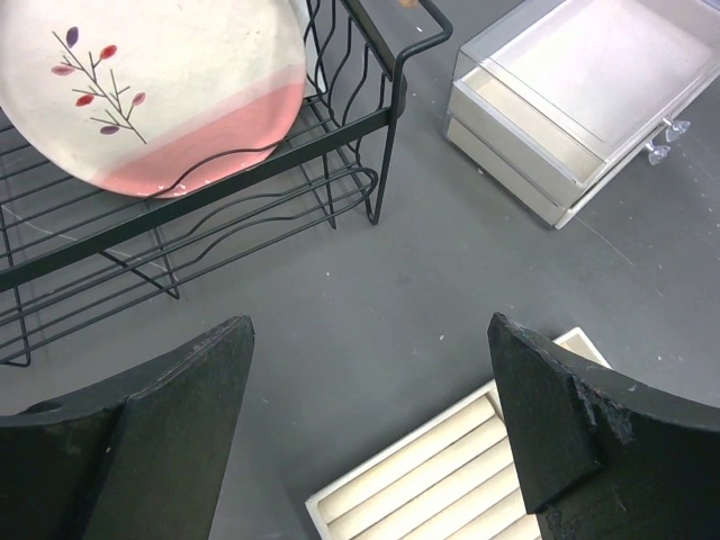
Less than 23 centimetres between the lens and pixel (54, 96)? (Y/N) N.
Depth reading at pixel (336, 122)? Answer in cm. 42.1
Give me the range from the camera to pixel (669, 150). Answer in cm. 40.5
closer to camera: pixel (212, 399) or pixel (186, 83)? pixel (212, 399)
quick q: pixel (38, 73) farther from cam than pixel (468, 64)? (Y/N) N.
Tell me how far it is between pixel (54, 96) and pixel (186, 83). Answer in cm. 8.6
how far is it pixel (669, 150) to pixel (38, 73)
Answer in cm. 51.1
